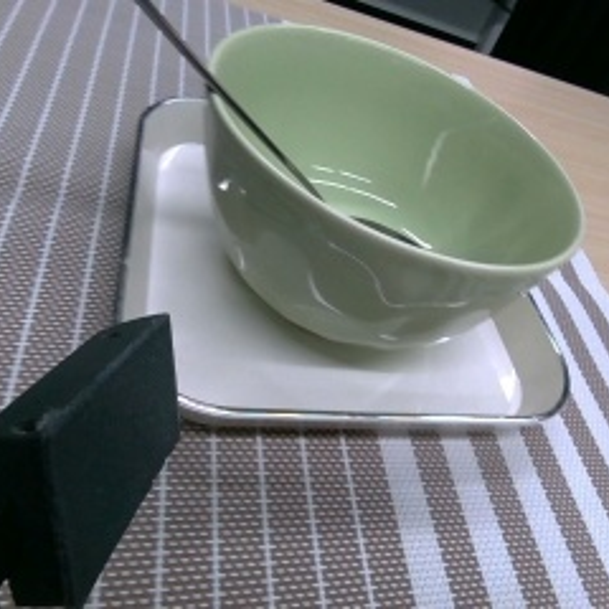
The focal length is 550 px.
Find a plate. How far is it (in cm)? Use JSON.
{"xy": [262, 374], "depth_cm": 16.9}
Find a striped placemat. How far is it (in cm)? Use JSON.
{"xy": [534, 516], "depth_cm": 17.3}
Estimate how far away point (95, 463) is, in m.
0.07
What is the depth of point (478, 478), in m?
0.17
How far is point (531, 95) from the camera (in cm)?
46.9
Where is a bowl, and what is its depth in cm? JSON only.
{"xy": [419, 158], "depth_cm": 22.4}
